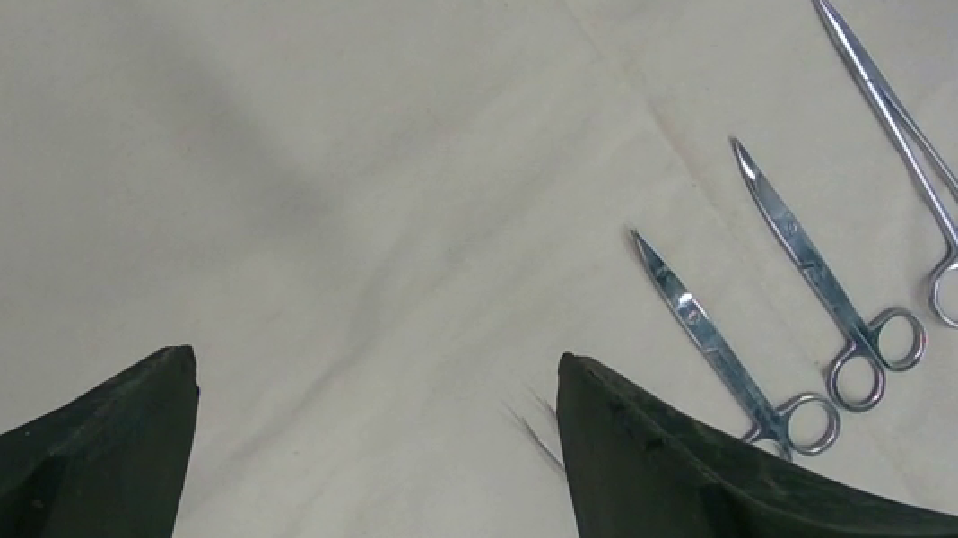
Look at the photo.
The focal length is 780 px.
After a 39 cm push forward along its pointing axis, is the end effector still shy of the clamps located at (914, 160)?
nope

Figure out whether the clamps located at (914, 160) lies left or right of the hand.
right

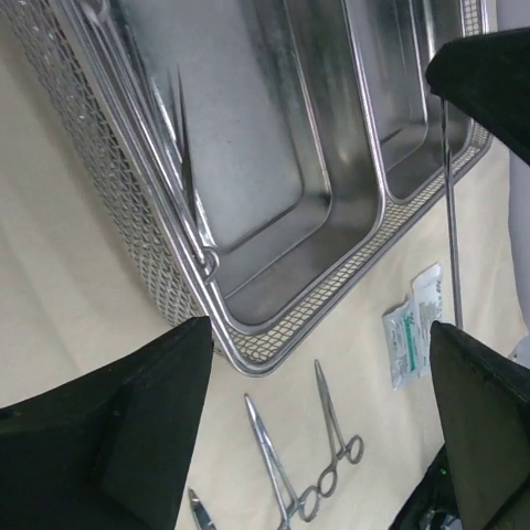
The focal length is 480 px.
After a 50 cm push forward along its pointing axis, is the end effector still shy of the slim straight steel handle located at (451, 221)?
nope

Figure out whether the slim straight steel handle located at (451, 221) lies left or right of the hand.
right

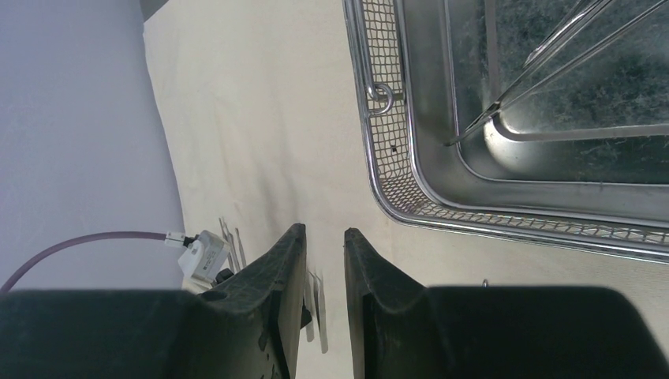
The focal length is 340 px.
After a 3 cm push forward along its pointing axis, is the end effector still shy of the steel tray located at (409, 189)?
yep

Figure out whether the steel tray located at (409, 189) lies left or right of the hand.
right

